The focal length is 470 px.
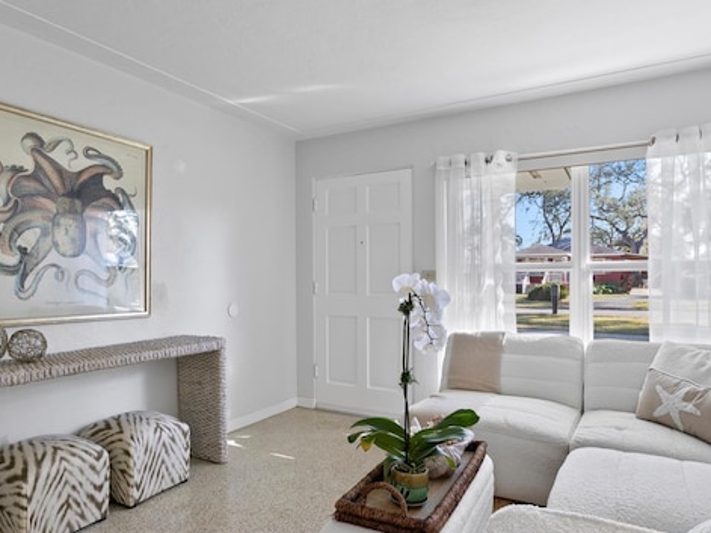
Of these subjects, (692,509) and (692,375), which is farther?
(692,375)

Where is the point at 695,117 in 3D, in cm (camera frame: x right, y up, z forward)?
(217, 95, 309)

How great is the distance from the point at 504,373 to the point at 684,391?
3.39 feet

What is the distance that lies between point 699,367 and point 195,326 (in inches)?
126

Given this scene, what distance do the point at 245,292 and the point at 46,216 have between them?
5.56 feet

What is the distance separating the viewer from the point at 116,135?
2982 millimetres

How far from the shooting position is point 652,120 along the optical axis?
3206 millimetres

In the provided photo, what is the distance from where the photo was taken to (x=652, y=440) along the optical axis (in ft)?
7.45

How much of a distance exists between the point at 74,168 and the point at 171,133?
31.6 inches

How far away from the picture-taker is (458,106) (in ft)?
12.1

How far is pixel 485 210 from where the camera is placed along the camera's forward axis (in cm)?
364

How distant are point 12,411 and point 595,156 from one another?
3976mm

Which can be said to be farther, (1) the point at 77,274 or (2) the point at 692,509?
(1) the point at 77,274

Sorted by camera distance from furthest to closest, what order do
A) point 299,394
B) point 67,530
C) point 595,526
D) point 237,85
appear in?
point 299,394, point 237,85, point 67,530, point 595,526

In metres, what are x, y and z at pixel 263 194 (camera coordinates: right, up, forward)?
(-0.83, 0.65, 4.21)

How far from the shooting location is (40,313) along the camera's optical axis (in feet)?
8.33

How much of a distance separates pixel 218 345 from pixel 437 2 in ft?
7.73

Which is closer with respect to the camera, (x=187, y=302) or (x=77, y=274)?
(x=77, y=274)

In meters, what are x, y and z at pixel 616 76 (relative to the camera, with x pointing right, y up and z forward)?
(1.71, 1.25, 3.16)

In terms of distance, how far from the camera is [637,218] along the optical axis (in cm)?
335

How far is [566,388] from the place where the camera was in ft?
9.93

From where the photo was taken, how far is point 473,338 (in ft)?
11.2

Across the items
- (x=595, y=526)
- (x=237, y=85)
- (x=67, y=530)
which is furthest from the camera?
(x=237, y=85)
